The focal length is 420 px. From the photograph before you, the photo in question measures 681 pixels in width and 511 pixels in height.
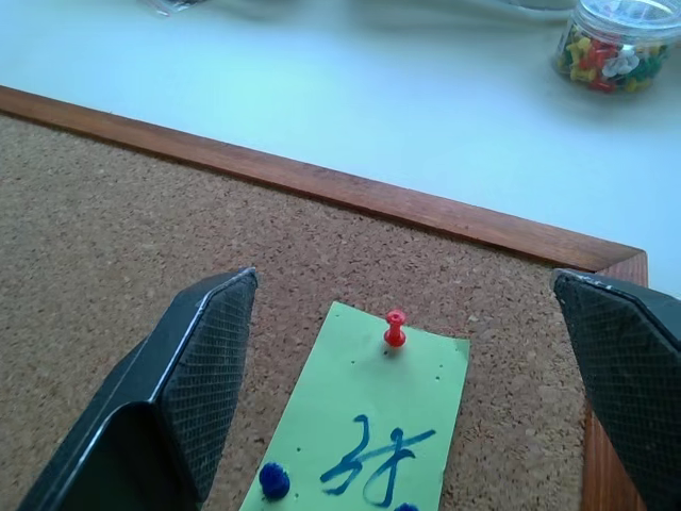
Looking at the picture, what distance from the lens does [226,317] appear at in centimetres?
8.2

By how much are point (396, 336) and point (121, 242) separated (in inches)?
4.61

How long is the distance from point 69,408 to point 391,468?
0.102 m

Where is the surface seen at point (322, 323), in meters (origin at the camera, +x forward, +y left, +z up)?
(0.148, 0.005, -0.024)

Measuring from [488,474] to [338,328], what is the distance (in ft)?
0.207

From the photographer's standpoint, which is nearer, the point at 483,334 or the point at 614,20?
the point at 483,334

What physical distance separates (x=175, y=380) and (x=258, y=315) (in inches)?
3.50

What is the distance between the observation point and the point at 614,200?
183 mm

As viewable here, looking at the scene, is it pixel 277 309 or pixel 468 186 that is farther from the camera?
pixel 468 186

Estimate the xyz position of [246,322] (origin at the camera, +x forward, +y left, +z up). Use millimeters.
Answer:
(96, 21, -15)

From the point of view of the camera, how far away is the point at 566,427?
0.414 ft

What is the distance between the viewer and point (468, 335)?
14.4cm

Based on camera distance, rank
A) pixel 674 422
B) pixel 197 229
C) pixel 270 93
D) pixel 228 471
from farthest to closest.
pixel 270 93 > pixel 197 229 > pixel 228 471 > pixel 674 422

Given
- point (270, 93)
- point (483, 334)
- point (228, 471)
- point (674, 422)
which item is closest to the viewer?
point (674, 422)

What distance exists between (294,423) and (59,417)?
0.244ft

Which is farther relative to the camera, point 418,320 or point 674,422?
point 418,320

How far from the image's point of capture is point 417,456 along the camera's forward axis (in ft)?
0.398

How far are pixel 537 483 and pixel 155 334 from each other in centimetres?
11.2

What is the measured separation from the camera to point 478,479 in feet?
0.388

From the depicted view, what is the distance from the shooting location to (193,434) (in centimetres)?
6.5

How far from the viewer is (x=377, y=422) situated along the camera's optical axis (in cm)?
12.7

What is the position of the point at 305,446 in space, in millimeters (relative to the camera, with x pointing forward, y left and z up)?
(124, 9, -57)

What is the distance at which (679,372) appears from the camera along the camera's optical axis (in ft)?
0.205
